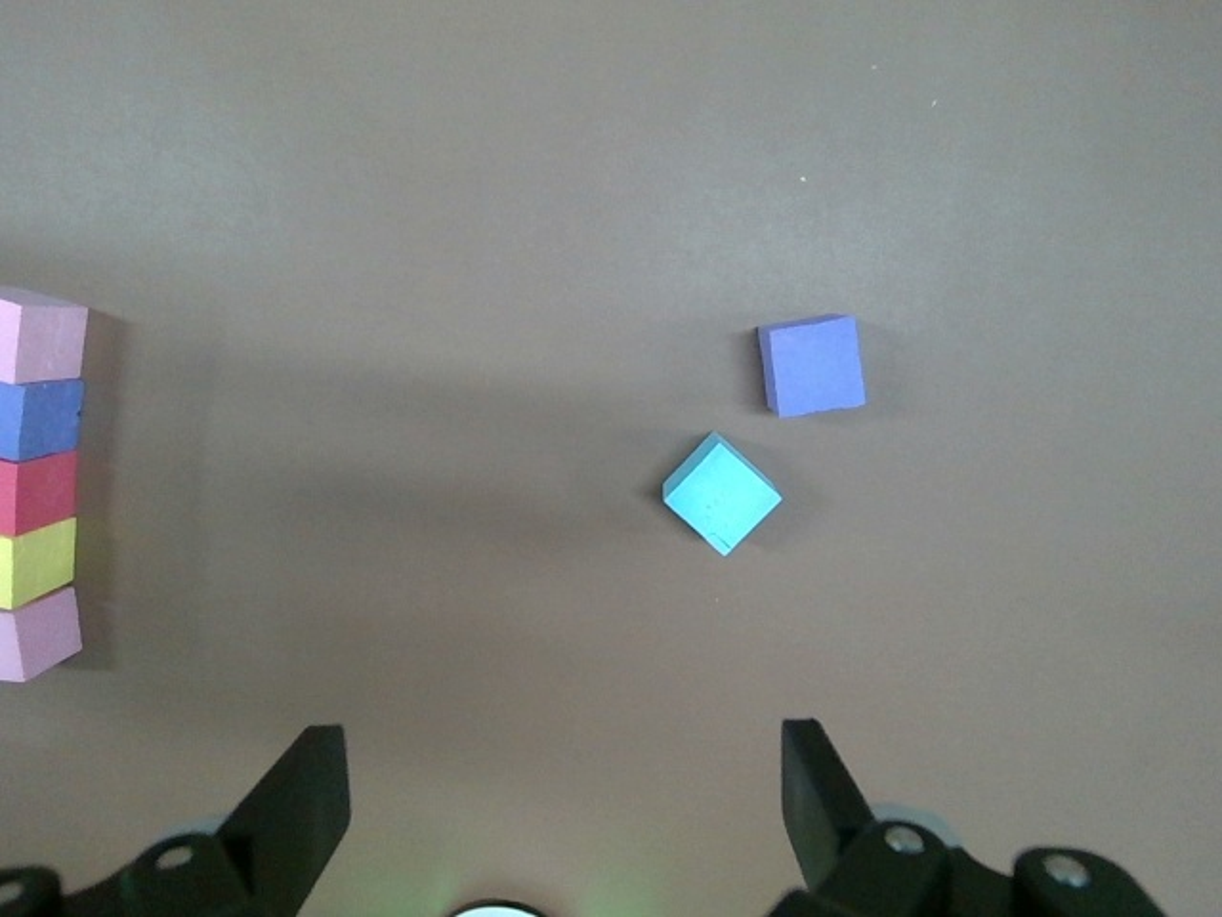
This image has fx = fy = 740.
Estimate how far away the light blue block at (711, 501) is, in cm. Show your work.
Actual span ≈ 6.1 cm
Opposite edges: (689, 524), (750, 463)
Apparent span = √((750 − 689)² + (524 − 463)²) = 86 px
Depth = focal length × actual span / apparent span = 740 × 6.1 / 86 = 52.5 cm
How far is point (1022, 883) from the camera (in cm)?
9.7
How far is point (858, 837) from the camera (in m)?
0.111
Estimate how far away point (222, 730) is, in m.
0.648
